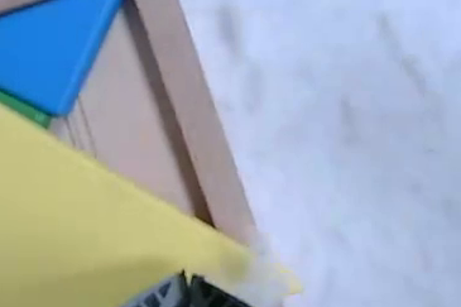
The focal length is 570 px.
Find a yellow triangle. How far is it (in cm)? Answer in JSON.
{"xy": [57, 222], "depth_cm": 13.6}
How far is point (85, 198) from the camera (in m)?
0.135
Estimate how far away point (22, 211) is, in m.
0.134
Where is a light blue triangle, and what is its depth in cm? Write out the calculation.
Location: (30, 39)
Endpoints: (20, 10), (55, 115)
Size in pixels = sqrt((55 - 20)^2 + (115 - 10)^2) = 111 px
Real size: about 2.5 cm
Depth = focal length * real size / size in pixels = 570 * 2.5 / 111 = 12.8 cm
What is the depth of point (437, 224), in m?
0.147
